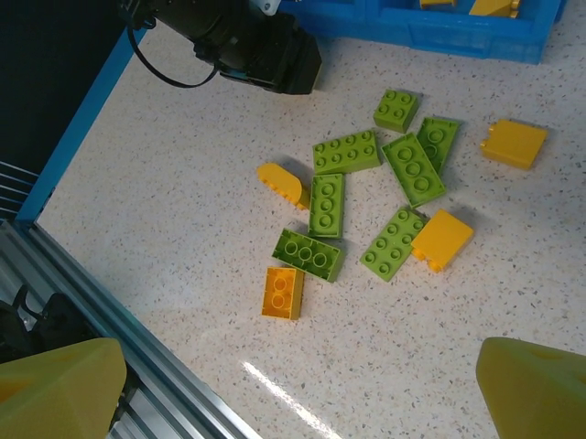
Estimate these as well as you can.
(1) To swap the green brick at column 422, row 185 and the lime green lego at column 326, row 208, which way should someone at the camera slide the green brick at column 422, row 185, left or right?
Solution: left
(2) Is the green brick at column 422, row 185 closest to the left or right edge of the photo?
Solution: right
